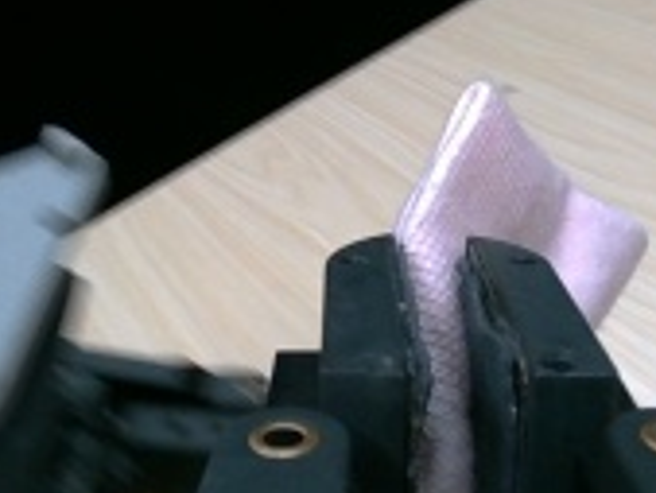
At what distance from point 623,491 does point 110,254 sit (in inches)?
18.55

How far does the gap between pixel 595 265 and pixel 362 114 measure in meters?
0.41

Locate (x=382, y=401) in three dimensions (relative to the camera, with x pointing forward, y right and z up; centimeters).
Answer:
(7.6, 0.5, -1.4)

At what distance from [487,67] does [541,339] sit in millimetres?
484

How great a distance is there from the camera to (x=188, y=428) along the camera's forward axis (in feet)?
0.60

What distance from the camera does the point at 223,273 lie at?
0.46 meters

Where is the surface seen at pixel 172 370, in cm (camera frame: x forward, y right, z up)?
(19.4, -3.5, -2.8)

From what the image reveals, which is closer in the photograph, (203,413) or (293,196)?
(203,413)

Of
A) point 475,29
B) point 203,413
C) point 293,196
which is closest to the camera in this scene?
point 203,413

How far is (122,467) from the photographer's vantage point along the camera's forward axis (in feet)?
0.58

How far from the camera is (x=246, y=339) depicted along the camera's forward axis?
0.42 metres

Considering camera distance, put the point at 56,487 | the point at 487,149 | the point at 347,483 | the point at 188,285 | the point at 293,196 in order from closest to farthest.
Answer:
the point at 347,483, the point at 487,149, the point at 56,487, the point at 188,285, the point at 293,196

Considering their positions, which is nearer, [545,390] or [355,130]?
[545,390]

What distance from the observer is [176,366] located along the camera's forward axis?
0.20 m

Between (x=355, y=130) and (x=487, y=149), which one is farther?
(x=355, y=130)

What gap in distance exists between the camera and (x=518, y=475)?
7.7 cm

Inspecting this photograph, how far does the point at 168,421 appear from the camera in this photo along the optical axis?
0.18 meters

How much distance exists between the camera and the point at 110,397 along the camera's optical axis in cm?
18.6

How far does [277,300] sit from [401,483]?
0.35m

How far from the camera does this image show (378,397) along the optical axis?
0.08 metres

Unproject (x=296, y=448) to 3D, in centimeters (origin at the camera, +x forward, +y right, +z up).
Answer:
(6.9, -0.2, -1.7)

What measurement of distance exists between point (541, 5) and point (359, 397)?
55.4cm

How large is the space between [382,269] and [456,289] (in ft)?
0.04
